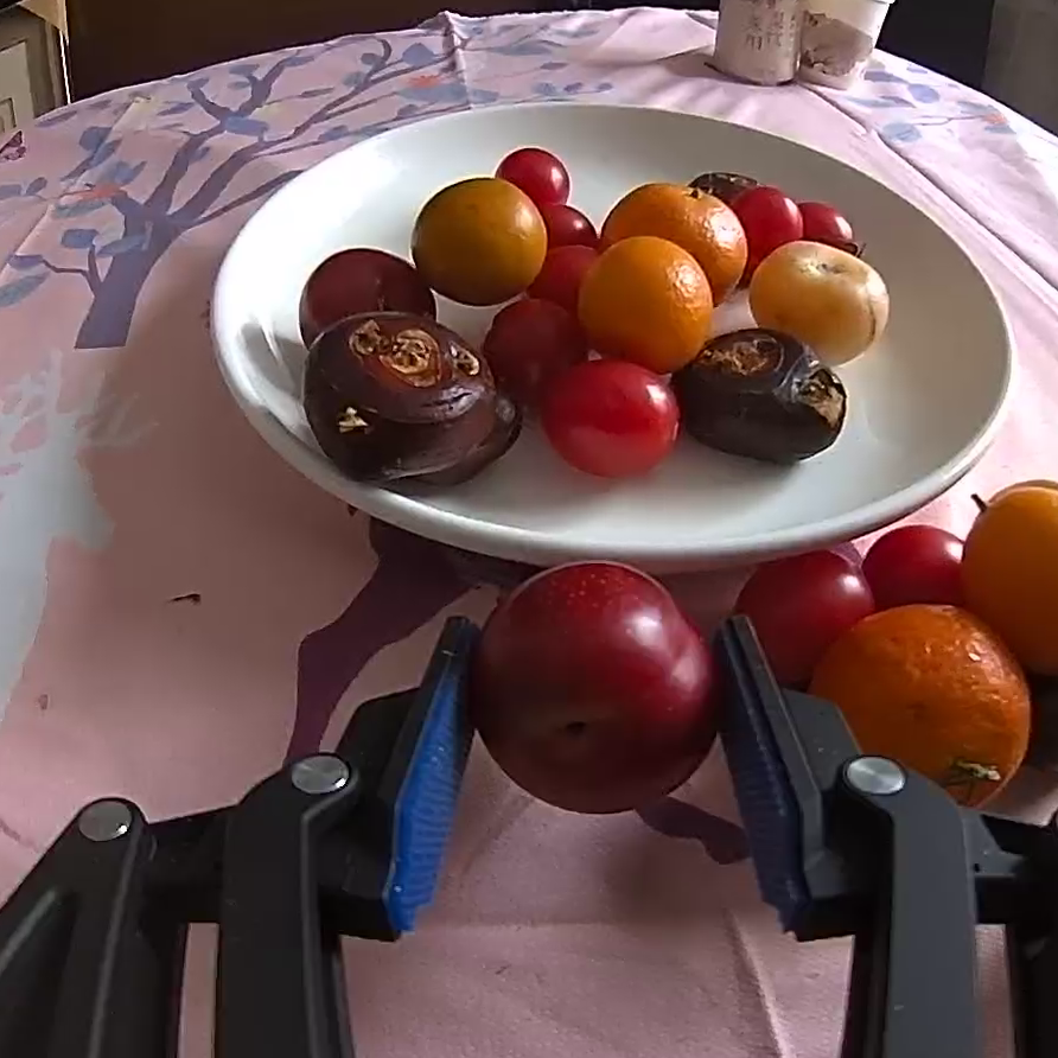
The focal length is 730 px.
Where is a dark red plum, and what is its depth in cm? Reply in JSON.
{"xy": [592, 687], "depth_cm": 9.9}
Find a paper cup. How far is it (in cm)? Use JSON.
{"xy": [842, 29], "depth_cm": 46.0}
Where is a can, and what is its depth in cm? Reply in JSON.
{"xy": [758, 23], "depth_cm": 45.5}
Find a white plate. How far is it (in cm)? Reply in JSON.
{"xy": [912, 437], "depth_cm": 19.5}
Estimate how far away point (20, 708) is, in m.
0.129
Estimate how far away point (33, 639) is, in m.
0.143
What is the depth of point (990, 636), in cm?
11.9
